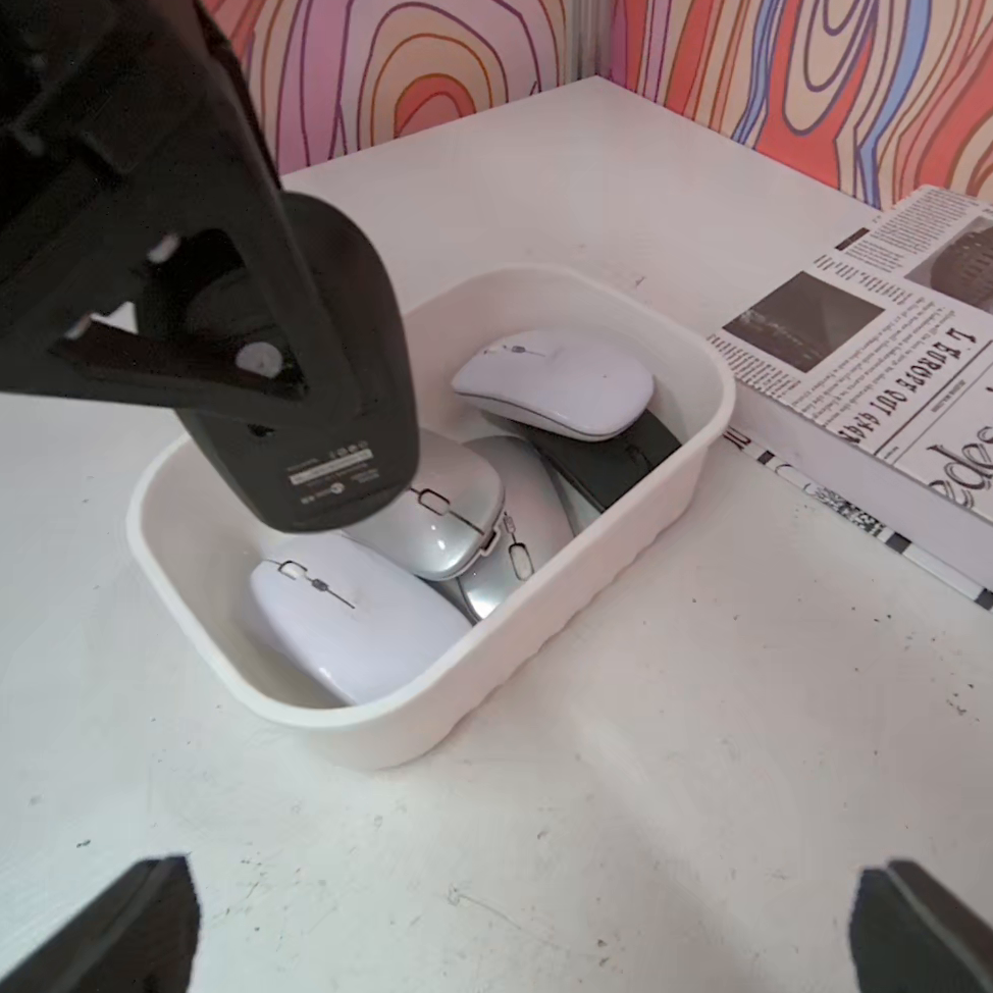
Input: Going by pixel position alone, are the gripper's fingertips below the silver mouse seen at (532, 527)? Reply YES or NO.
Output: YES
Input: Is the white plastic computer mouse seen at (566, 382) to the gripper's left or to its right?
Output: Right
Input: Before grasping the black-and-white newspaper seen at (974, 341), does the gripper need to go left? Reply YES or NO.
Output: NO
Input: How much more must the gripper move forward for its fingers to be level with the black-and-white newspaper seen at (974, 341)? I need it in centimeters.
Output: 30.0 centimeters
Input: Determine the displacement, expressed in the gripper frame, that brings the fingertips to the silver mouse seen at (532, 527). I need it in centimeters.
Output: Left 0.5 centimeters, down 5.7 centimeters, forward 21.2 centimeters
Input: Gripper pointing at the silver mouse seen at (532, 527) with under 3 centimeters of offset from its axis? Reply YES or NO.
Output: NO
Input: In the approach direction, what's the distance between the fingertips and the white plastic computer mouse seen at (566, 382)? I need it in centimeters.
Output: 27.1 centimeters
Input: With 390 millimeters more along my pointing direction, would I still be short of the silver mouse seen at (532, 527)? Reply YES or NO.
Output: NO
